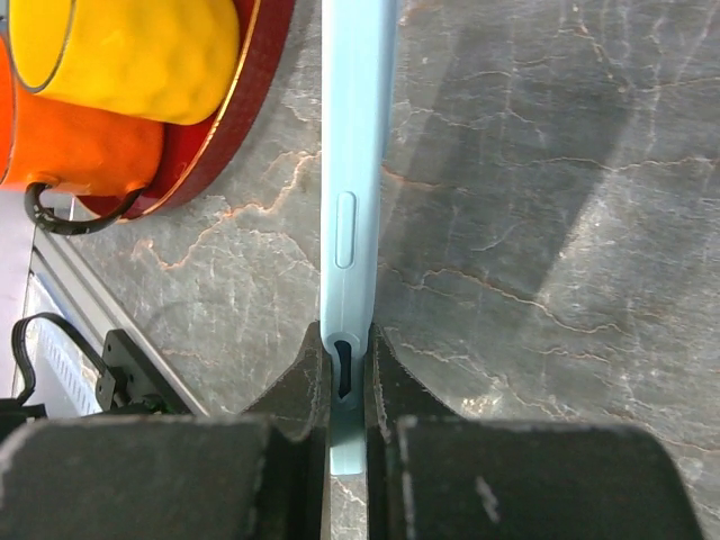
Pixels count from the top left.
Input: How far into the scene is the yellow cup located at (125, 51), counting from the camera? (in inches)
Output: 7.7 inches
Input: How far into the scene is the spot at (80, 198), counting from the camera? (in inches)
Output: 12.7 inches
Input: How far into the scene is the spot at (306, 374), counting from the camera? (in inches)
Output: 3.9 inches
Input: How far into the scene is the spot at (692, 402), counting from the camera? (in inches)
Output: 5.0 inches
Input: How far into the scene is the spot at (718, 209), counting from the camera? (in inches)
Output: 4.8 inches
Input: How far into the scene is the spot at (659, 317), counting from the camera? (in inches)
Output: 5.2 inches
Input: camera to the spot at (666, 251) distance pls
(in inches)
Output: 5.1 inches
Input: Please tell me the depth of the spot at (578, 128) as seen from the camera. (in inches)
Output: 5.7 inches
